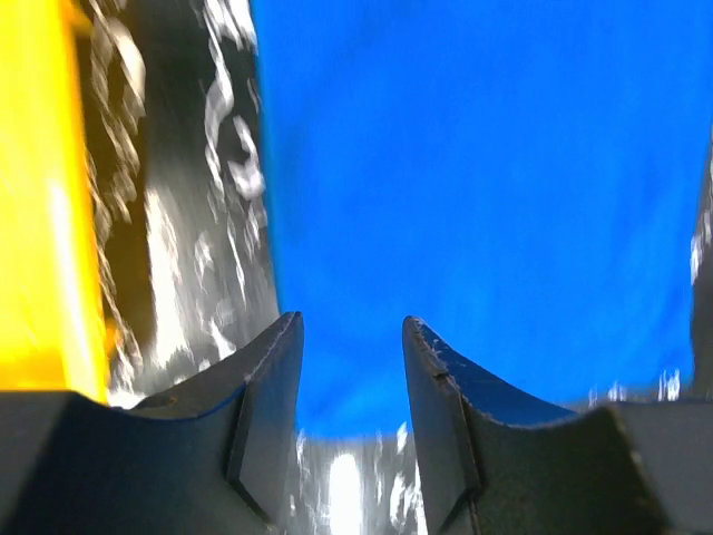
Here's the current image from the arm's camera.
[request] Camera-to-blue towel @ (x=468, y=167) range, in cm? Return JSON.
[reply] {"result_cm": 26.0}
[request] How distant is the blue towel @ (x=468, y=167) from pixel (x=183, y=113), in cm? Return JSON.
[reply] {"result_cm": 16.1}
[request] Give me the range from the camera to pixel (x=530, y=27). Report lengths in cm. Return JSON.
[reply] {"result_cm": 24.6}
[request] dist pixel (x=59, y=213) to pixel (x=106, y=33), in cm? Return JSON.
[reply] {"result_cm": 8.8}
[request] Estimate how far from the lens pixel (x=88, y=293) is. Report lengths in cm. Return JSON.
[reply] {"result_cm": 21.0}
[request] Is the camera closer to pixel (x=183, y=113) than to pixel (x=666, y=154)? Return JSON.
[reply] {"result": true}
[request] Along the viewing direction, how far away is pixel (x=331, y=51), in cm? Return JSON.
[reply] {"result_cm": 22.7}
